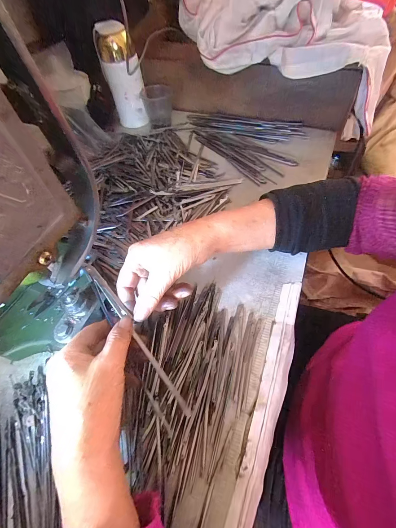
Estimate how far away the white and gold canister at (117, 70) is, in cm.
46.6
